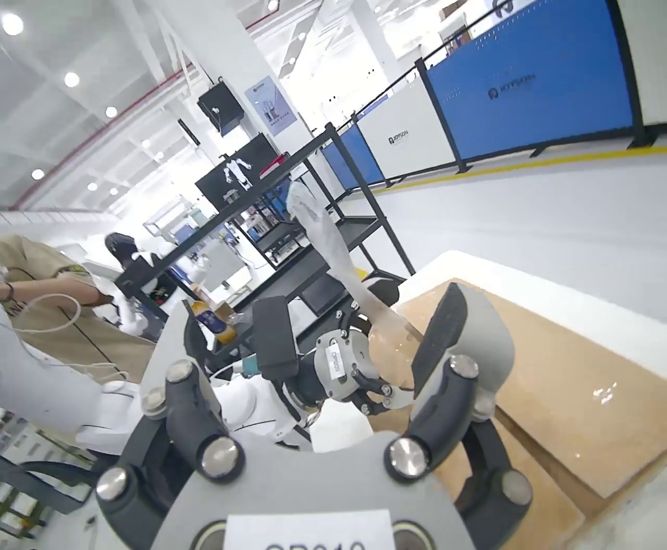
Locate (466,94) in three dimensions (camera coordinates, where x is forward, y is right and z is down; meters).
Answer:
(2.126, 1.265, -1.643)

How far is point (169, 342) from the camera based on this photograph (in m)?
0.090

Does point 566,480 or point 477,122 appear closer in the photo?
point 566,480

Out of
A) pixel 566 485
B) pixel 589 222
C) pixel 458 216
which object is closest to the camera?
pixel 566 485

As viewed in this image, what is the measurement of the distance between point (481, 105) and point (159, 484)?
2942mm

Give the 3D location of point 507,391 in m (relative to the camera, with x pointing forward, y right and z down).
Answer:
(0.254, 0.188, 0.117)

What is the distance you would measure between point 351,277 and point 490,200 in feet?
7.390

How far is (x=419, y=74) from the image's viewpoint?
2.298 meters

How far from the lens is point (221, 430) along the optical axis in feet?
0.216

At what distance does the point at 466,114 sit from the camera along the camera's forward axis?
2.264m

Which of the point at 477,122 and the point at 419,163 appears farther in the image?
the point at 419,163

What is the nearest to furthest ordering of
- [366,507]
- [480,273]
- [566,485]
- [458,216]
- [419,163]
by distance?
1. [366,507]
2. [566,485]
3. [480,273]
4. [458,216]
5. [419,163]

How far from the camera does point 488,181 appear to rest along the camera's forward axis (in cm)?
221.6

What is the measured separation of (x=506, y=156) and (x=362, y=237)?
8.030 ft

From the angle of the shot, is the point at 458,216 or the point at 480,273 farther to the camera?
the point at 458,216

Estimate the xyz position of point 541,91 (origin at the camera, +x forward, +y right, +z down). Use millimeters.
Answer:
(1667, 1584, -1371)

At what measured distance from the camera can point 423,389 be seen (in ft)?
0.246

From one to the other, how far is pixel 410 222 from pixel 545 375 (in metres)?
2.423

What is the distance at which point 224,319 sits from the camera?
914mm

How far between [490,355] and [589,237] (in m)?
1.728

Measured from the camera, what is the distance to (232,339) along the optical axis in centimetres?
84.7

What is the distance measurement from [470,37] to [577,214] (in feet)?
5.622

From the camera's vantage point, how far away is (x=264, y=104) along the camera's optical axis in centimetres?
359.7
